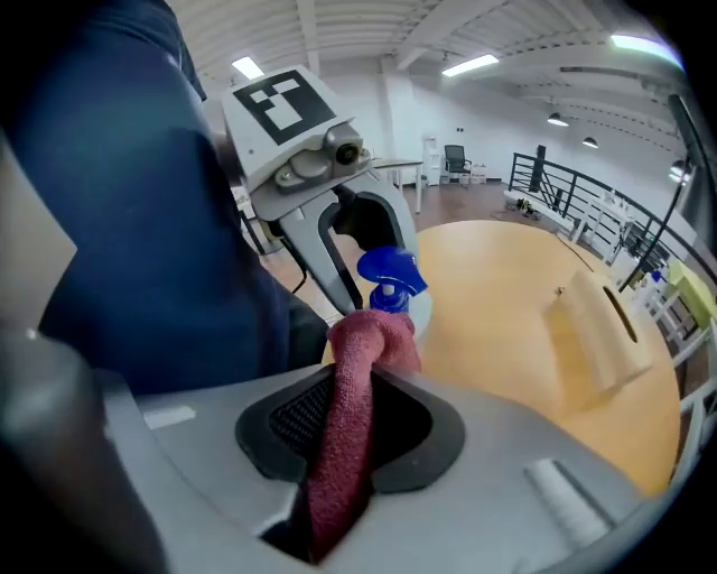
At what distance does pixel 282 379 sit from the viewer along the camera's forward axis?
7.5 cm

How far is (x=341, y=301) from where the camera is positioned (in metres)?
0.117

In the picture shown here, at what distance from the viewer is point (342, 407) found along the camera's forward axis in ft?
0.240

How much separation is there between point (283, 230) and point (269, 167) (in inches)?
1.65

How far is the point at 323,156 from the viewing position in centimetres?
9.8

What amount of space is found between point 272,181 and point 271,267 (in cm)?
223.3

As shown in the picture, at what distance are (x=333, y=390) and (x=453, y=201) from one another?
134.66 inches

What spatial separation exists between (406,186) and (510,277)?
12.597 feet

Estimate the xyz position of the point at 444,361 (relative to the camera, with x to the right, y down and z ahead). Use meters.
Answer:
(0.142, 0.129, 0.239)

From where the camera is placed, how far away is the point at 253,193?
0.320ft

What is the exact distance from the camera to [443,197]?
279.5cm

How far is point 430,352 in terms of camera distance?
25.6 cm

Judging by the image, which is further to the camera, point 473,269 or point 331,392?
point 473,269

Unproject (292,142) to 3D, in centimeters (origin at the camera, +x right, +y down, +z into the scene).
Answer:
(-3.9, -8.5, 8.4)

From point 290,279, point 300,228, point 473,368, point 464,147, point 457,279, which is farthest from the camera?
point 464,147

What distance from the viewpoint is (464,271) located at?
37.5cm

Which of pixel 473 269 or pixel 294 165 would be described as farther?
pixel 473 269

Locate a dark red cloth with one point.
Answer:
(343, 448)
